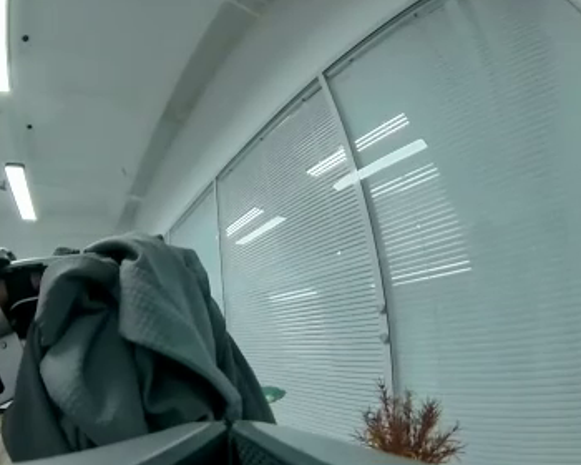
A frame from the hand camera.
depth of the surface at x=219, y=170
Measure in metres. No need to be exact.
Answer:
About 1.9 m.
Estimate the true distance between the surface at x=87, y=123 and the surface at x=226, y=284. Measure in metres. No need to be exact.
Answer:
About 2.4 m.
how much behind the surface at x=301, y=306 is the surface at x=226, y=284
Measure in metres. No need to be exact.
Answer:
About 0.5 m.
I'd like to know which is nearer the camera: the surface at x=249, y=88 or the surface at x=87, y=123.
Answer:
The surface at x=249, y=88.
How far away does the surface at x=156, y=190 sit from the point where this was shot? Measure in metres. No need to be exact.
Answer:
About 3.0 m.
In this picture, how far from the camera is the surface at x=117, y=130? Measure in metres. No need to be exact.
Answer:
About 2.4 m.
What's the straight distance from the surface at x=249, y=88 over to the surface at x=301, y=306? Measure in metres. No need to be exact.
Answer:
About 1.6 m.
